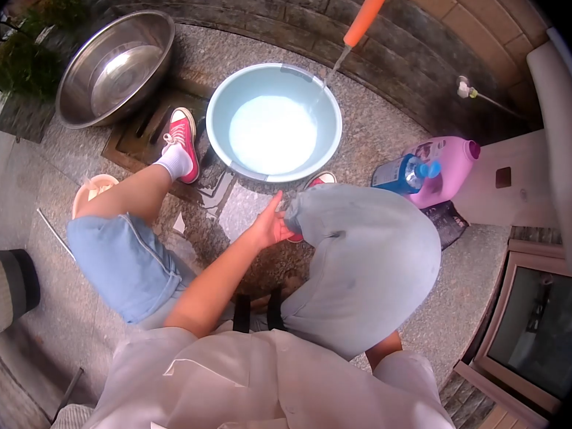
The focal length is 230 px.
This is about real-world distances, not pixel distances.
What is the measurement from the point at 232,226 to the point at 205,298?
15.10 inches

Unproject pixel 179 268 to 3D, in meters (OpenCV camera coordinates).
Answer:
(-0.207, 0.105, 0.398)

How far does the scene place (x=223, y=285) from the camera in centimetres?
34.8

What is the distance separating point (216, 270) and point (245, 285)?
374mm

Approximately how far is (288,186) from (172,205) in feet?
1.259

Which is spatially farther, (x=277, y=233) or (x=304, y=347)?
(x=277, y=233)

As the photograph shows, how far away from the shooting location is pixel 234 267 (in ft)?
1.249

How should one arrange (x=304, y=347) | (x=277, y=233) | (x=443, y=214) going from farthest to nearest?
(x=443, y=214), (x=277, y=233), (x=304, y=347)

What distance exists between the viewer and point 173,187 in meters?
0.666

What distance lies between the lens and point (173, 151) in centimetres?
56.8

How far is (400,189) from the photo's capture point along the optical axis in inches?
23.40

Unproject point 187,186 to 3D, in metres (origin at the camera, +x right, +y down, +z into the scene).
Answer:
(-0.313, -0.092, 0.672)

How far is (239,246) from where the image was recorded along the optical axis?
41.5 centimetres

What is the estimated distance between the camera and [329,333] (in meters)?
0.281

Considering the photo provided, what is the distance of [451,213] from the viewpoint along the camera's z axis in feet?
2.084

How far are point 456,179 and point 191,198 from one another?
812 mm

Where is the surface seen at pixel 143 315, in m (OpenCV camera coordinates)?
(-0.238, 0.171, 0.296)

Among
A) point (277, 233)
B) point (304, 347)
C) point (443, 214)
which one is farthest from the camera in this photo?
point (443, 214)

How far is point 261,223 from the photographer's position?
0.471 meters

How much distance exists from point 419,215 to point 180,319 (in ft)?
1.211

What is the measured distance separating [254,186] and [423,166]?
499 millimetres
